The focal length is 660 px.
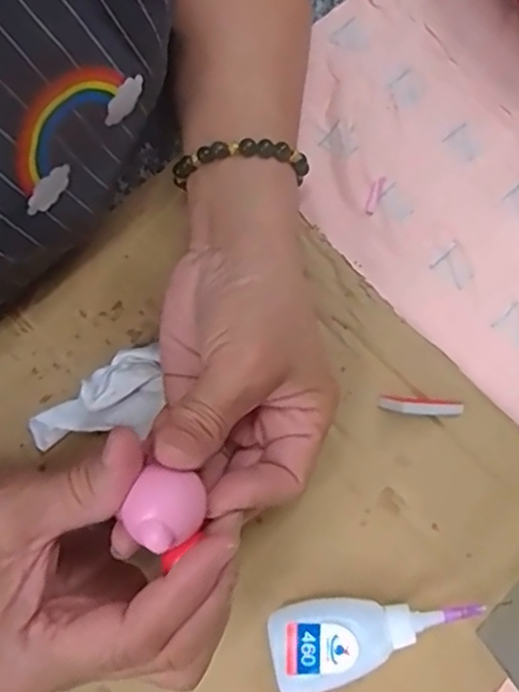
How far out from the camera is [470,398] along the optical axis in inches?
12.48

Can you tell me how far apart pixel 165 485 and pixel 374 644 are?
12.3 centimetres

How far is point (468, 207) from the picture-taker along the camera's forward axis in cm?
33.1

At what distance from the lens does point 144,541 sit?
231 millimetres

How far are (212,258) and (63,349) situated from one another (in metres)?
0.11

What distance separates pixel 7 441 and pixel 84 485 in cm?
11.8

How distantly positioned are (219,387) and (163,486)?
0.04m

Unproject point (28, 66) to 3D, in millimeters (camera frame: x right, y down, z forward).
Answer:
(-78, -95, 223)

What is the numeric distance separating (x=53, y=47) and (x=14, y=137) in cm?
3.4

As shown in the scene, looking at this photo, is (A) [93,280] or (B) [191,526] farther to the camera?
(A) [93,280]

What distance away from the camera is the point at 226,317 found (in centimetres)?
25.7

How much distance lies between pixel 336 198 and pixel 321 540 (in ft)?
0.55

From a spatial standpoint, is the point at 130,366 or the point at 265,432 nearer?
the point at 265,432

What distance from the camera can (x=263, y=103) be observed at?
0.972ft

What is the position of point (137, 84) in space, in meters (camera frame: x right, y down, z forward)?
(-0.049, -0.107, 0.264)

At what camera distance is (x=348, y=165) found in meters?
0.34

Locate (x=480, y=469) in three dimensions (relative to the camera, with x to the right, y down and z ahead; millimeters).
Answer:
(105, 58, 313)

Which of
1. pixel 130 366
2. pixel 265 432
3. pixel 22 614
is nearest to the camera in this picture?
pixel 22 614

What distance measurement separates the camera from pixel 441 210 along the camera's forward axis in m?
0.33

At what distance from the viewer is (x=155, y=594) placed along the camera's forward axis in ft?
0.75

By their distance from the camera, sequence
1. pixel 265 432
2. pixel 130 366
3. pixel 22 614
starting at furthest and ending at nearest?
pixel 130 366, pixel 265 432, pixel 22 614

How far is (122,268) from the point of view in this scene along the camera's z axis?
342 mm

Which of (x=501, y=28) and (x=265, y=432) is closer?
(x=265, y=432)
